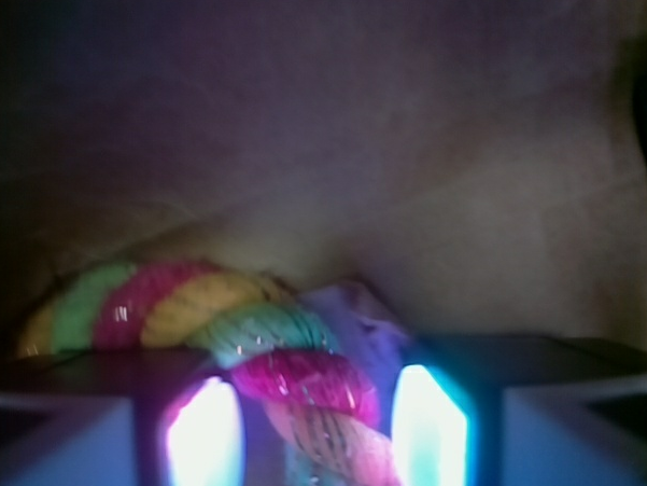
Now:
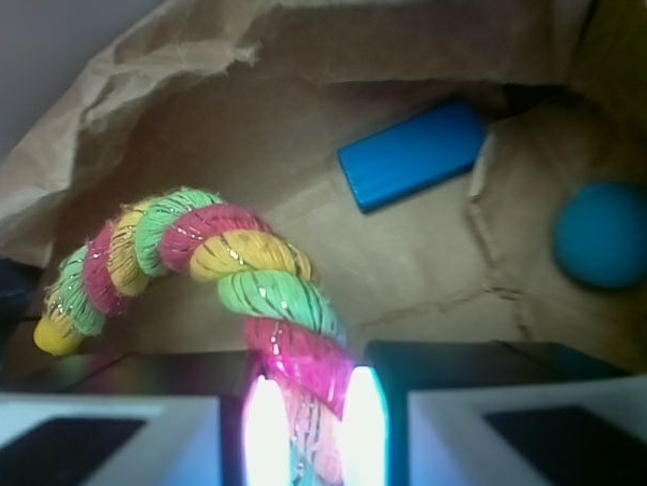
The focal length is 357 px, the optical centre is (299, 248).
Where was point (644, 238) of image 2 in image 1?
out of view
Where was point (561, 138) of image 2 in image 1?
out of view
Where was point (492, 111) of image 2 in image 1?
out of view
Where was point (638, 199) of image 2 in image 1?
out of view
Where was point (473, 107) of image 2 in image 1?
out of view
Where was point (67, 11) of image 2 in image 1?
out of view
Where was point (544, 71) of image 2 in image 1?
out of view
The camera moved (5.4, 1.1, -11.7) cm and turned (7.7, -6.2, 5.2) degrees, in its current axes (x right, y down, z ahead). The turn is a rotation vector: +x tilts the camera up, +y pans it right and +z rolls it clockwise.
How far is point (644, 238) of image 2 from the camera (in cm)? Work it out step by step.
Same point in image 1: out of view, so can't triangulate
Estimated depth ≈ 11.5 cm
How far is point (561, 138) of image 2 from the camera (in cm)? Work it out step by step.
Same point in image 1: out of view, so can't triangulate
Estimated depth ≈ 14.5 cm
